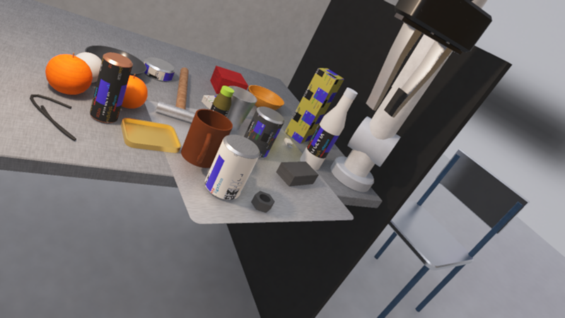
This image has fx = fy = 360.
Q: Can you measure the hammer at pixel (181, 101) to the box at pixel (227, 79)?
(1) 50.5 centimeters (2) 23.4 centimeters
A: 2
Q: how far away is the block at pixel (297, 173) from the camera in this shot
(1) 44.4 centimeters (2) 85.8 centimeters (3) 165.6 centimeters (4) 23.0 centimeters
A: 2
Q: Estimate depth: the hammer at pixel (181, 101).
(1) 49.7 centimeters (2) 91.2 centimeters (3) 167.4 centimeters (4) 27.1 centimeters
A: 2
